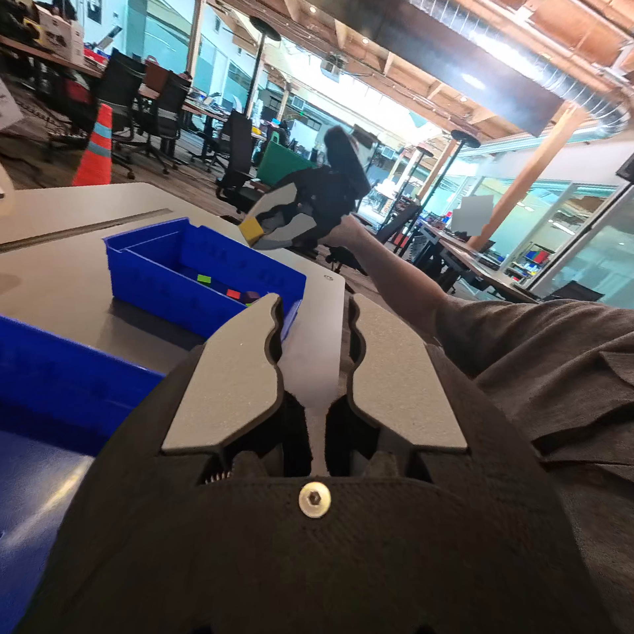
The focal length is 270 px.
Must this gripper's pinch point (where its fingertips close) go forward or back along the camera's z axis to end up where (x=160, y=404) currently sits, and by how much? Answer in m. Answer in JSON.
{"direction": "back", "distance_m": 0.071}

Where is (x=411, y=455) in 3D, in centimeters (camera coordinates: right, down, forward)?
(2.2, 3.2, 6.2)

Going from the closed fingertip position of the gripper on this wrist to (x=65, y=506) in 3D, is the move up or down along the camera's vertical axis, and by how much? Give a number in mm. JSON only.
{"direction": "down", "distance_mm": 170}

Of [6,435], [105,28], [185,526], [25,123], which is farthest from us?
[105,28]

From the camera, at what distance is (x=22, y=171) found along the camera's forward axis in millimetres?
1974

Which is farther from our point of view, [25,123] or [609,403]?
[25,123]

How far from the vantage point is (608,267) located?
3442 mm

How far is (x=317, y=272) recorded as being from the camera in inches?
35.52

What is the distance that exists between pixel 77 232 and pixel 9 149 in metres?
2.831

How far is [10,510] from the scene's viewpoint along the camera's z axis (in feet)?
0.691

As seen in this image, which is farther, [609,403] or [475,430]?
[609,403]

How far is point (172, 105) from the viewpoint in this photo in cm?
312.3

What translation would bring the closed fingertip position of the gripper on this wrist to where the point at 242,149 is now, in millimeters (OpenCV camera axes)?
(-641, -1433, 2147)

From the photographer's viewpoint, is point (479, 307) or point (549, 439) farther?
point (479, 307)

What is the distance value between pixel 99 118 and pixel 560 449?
2467mm

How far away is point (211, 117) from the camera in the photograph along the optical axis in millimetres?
4016

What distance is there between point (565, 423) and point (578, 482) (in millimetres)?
60

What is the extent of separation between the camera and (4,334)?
0.232m

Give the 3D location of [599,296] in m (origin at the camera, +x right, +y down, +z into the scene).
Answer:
(2.545, -0.183, 2.393)

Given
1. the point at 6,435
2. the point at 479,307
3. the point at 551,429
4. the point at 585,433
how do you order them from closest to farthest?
the point at 6,435
the point at 585,433
the point at 551,429
the point at 479,307

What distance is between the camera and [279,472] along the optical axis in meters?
0.306

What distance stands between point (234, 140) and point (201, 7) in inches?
210.45

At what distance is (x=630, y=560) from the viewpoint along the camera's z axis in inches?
7.71

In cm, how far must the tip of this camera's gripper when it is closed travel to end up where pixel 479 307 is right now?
42.0

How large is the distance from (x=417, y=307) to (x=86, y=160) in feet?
7.457

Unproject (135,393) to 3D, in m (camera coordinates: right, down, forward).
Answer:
(-0.173, 0.073, 0.254)

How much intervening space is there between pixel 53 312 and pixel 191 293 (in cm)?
17.9
